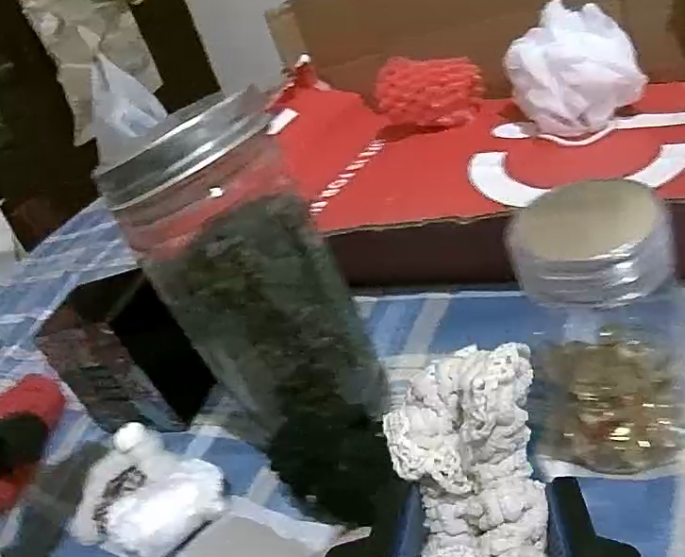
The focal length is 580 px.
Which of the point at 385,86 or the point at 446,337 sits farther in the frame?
the point at 385,86

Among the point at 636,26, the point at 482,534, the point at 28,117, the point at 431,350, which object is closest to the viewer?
the point at 482,534

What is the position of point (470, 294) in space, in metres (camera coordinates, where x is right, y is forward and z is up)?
(0.056, 0.250, -0.007)

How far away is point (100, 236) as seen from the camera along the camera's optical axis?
59.8 cm

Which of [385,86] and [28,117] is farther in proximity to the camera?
[28,117]

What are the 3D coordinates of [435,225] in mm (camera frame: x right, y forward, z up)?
(37, 230, 21)

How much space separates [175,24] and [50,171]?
0.61 metres

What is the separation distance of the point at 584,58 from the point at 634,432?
272 millimetres

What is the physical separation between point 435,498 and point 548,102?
307 mm

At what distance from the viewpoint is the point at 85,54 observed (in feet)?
4.31

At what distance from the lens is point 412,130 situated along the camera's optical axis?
46.0cm

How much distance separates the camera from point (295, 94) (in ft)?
1.64

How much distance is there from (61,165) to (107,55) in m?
0.31

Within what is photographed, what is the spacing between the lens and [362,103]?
0.52m

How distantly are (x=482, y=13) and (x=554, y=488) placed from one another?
411 millimetres

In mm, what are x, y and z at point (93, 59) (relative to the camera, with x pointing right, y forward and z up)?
(-659, 1330, 560)

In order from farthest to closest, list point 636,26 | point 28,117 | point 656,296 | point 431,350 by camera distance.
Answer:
point 28,117 > point 636,26 > point 431,350 > point 656,296

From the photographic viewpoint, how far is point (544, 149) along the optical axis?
1.122ft

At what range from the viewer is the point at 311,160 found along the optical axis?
453 millimetres

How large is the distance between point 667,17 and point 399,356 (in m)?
0.32

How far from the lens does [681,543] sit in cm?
12.3

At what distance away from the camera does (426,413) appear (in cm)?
11.9

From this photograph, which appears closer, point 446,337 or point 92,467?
point 446,337
